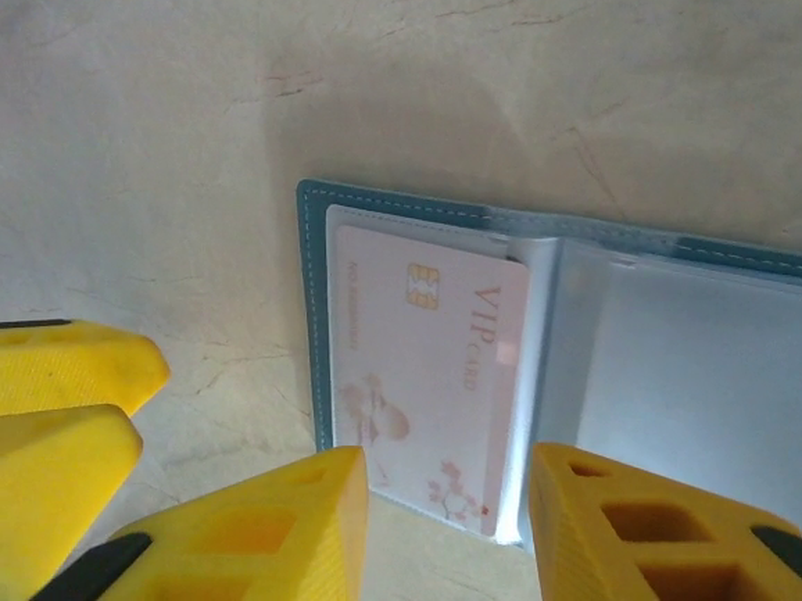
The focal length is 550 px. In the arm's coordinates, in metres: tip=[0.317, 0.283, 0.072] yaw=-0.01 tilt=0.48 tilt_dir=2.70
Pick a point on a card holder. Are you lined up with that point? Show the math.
Card holder: at (716, 365)
Where the gripper would land: (529, 364)
Error right in the image: about 0.041 m
Error up in the image: about 0.003 m
Image right, in the arm's axes = (cos(yaw), sin(yaw)) = (cos(-0.01), sin(-0.01)) = (1.000, -0.010)
Image up, in the arm's axes = (-sin(yaw), cos(yaw)) = (0.010, 1.000)
Move = error right * image right + error up * image up = 0.041 * (1.000, -0.010) + 0.003 * (0.010, 1.000) = (0.041, 0.003) m
Goal = tip + move = (0.317, 0.283) + (0.041, 0.003) = (0.358, 0.286) m
Length of the move = sqrt(0.041^2 + 0.003^2) = 0.041 m
Lined up (within 0.02 m)? 0.041 >= 0.02, so no
